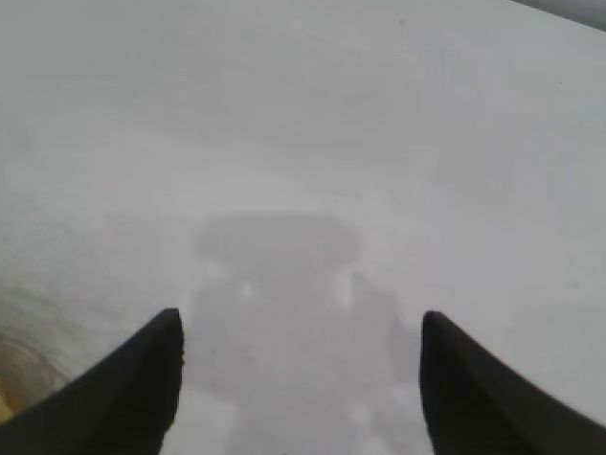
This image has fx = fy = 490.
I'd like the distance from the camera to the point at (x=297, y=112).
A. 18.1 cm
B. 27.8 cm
B. 27.8 cm
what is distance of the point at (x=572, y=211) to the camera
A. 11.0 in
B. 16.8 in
A. 11.0 in
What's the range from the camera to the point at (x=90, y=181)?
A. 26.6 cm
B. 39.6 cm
A. 26.6 cm
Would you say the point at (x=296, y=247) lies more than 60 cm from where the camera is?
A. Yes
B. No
B. No
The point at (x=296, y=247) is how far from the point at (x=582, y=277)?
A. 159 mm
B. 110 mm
A. 159 mm
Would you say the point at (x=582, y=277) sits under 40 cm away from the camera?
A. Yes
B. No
A. Yes
